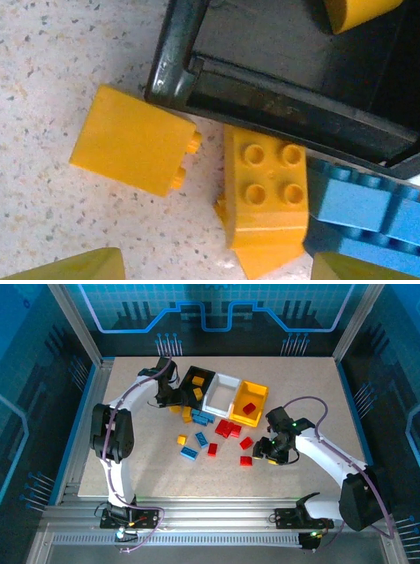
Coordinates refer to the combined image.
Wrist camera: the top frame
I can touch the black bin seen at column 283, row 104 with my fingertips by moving 23 mm to the right, 29 mm up and 49 mm forward.
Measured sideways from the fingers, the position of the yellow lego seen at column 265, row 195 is 19 mm to the right.
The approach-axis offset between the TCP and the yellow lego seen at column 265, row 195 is 45 mm.
